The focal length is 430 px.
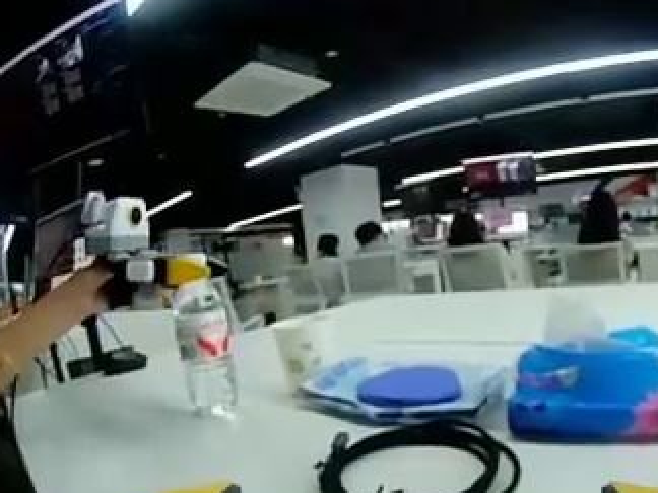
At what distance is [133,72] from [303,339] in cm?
77.7

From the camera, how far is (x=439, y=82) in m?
4.295

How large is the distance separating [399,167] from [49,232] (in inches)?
192.43

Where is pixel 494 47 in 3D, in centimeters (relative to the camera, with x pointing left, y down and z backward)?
(-146.4, -193.4, -356.0)

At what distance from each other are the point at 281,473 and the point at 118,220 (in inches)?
13.29

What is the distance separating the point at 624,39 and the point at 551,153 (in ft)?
6.254

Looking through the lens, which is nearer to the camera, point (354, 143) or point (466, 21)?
point (466, 21)

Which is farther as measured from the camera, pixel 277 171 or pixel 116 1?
pixel 277 171

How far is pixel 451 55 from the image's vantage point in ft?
12.390

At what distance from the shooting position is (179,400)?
53.5cm

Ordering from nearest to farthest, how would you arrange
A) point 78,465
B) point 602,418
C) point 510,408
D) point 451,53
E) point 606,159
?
point 602,418 → point 510,408 → point 78,465 → point 451,53 → point 606,159

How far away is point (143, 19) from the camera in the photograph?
9.140ft

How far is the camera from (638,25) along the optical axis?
2.739m

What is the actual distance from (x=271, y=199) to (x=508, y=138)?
3134mm

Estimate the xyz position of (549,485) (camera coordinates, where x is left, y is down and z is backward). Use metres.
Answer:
(-0.132, 0.147, -0.209)

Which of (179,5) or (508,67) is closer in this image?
(179,5)

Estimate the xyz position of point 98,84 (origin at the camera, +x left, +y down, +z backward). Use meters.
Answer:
(0.570, -0.401, -0.886)

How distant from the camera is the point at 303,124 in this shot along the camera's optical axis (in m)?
5.094

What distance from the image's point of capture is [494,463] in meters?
0.230

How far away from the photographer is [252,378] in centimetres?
61.5

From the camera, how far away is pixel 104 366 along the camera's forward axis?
0.802 metres

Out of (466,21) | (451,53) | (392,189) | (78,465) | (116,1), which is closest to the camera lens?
(78,465)

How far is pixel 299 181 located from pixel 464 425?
549.4 cm
